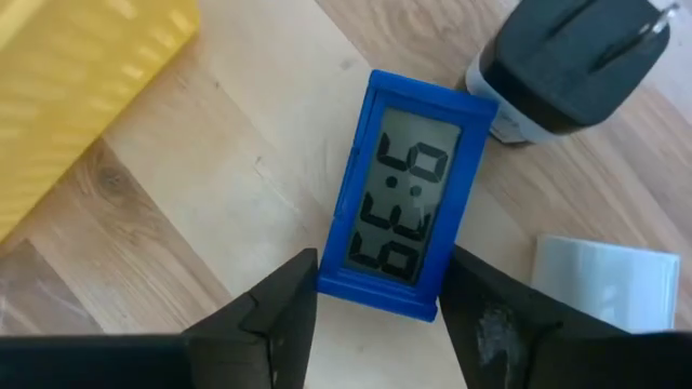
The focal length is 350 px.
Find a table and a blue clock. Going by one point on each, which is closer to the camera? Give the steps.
Table: at (216, 205), depth ≈ 12.2 cm
Blue clock: at (409, 195), depth ≈ 9.7 cm
Depths: 9.7 < 12.2
Answer: blue clock
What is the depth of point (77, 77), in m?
0.09
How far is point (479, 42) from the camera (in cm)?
11.9
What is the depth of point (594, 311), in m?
0.09
